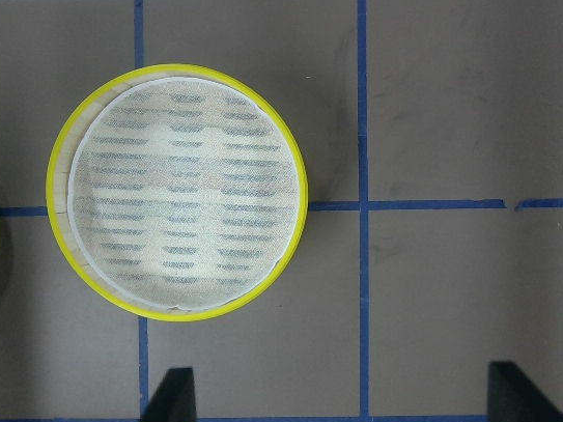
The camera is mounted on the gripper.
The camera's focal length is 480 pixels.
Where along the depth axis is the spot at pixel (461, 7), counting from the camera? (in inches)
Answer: 19.8 in
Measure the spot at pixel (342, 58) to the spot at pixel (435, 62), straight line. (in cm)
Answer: 10.2 cm
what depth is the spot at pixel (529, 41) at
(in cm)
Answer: 50.1 cm
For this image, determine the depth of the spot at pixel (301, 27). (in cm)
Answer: 51.4 cm
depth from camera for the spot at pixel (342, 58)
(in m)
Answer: 0.513 m
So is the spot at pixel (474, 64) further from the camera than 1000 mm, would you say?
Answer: No
